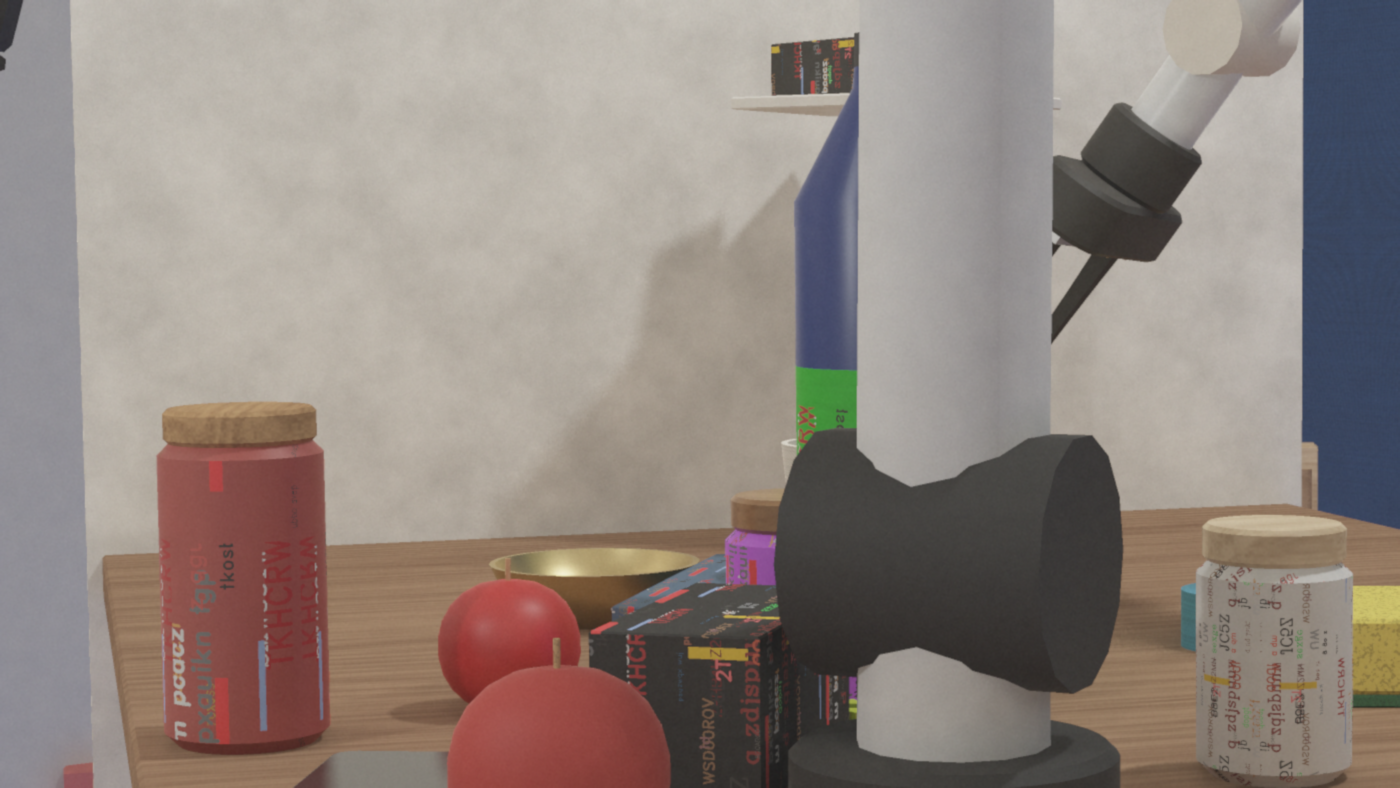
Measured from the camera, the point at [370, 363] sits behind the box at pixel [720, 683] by 3 feet.
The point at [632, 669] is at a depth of 3 feet.
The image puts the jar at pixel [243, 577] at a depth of 4 feet.
